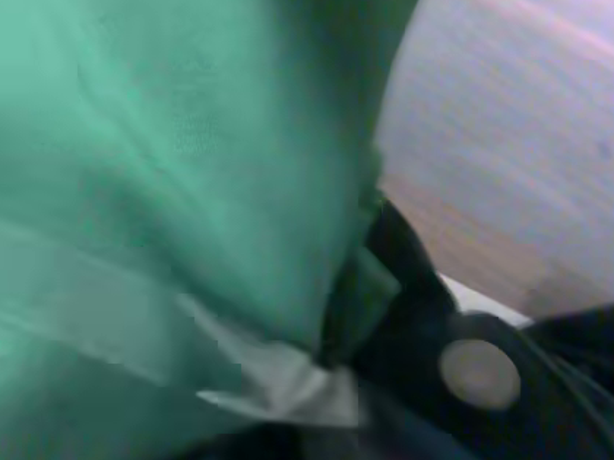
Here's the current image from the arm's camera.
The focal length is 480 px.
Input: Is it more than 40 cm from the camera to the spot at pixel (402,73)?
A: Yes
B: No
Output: B
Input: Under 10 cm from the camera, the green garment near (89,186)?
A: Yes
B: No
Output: B
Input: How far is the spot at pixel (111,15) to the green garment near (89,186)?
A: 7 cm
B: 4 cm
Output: A
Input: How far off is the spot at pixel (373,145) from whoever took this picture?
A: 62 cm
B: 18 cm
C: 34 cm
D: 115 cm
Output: B
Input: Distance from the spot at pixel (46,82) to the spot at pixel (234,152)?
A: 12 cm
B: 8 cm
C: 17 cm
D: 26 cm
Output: B
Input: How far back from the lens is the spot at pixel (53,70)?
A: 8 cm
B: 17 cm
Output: B
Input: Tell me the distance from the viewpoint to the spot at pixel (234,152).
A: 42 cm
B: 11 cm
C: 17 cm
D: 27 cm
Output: C
